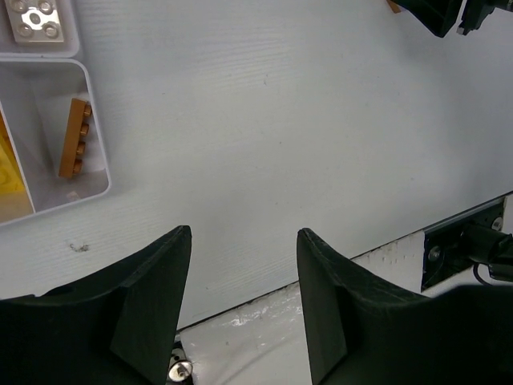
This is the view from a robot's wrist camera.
In the picture, is moving to the stored orange-brown brick located at (74, 138) from the centre a move away from or towards the right edge?
a) away from
b) towards
a
Scanning the gripper right-to-left across the camera view, does it line up with the stored orange-brown brick located at (74, 138) after or before crossing where it is now?
a) after
b) before
a
If you cut the picture in two and binned the half without the part of the tray located at (98, 183), which half, left or right, did you bin?
a) left
b) right
b
If one sentence says the tray located at (98, 183) is not left of centre and another says the tray located at (98, 183) is not right of centre, which sentence is correct, the first or the second?
a) the first
b) the second
b
